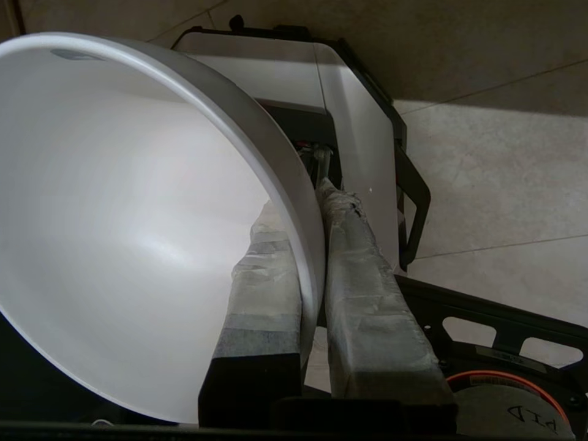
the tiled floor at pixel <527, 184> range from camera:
30.4 inches.
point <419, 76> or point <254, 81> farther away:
Point <419, 76>.
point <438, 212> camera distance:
33.5 inches.
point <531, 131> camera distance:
28.7 inches.
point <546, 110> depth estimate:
27.9 inches.
